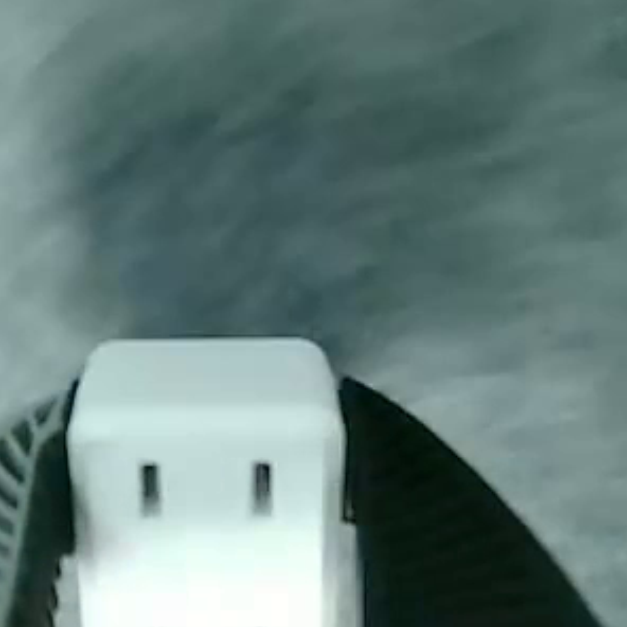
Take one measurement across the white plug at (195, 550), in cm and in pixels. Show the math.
True size ≈ 3.0 cm
Endpoints: (77, 550), (335, 550)
Apparent size = 335 - 77 = 258 px
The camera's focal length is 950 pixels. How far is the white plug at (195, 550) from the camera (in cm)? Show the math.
Depth = focal length × true size / apparent size = 950 × 3.0 / 258 = 11.0 cm
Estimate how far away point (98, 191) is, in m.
0.130
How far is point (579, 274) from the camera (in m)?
0.132
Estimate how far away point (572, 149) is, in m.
0.125
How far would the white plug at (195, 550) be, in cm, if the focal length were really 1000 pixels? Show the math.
Depth = focal length × true size / apparent size = 1000 × 3.0 / 258 = 11.6 cm
